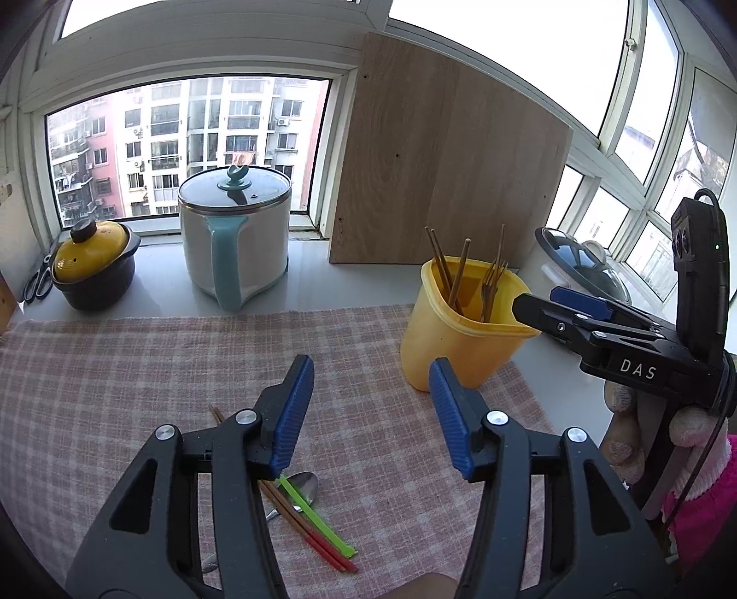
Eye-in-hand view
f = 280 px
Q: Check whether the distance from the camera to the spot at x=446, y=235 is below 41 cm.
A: no
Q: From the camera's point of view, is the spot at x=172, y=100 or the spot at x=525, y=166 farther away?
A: spot at x=525, y=166
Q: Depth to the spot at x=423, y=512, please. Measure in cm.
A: 22
